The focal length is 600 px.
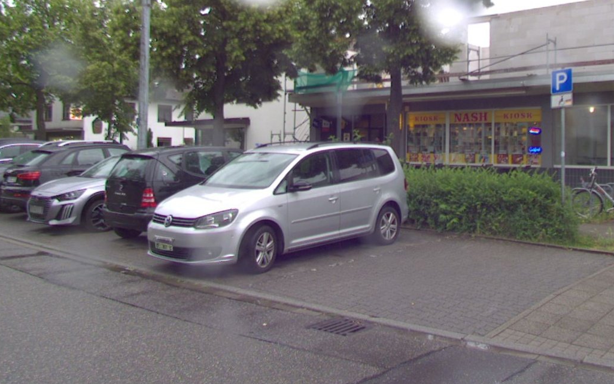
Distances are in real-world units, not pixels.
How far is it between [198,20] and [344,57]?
5.33m

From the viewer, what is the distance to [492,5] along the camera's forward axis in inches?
680

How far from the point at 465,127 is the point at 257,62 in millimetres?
8710

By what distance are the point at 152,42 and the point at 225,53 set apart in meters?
2.84

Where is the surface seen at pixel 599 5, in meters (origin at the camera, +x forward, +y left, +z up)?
(18.27, -9.60, 5.90)

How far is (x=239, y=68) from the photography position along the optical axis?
20.9 m

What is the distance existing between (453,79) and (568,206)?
13.6m

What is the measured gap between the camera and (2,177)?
13.9 m

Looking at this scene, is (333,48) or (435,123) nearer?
(333,48)

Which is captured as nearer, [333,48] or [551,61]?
[333,48]

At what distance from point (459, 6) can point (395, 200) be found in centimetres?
795

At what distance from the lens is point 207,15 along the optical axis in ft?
77.1

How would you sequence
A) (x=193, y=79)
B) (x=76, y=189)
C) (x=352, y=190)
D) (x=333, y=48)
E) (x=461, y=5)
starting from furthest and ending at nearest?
(x=193, y=79)
(x=333, y=48)
(x=461, y=5)
(x=76, y=189)
(x=352, y=190)

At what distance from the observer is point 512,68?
67.6 ft

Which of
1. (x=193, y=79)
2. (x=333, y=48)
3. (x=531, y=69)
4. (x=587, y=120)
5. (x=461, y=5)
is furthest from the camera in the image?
(x=193, y=79)

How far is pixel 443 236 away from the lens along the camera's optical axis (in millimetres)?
10571

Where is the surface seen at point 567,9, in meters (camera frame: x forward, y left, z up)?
(19.09, -8.83, 5.98)

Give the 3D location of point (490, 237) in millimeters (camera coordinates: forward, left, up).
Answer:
(9939, -3105, -752)

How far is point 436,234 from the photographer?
10.6m

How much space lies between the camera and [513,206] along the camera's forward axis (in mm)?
9990

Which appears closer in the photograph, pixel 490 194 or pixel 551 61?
pixel 490 194

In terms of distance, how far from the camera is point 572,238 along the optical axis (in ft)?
31.5

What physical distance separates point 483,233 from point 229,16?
593 inches
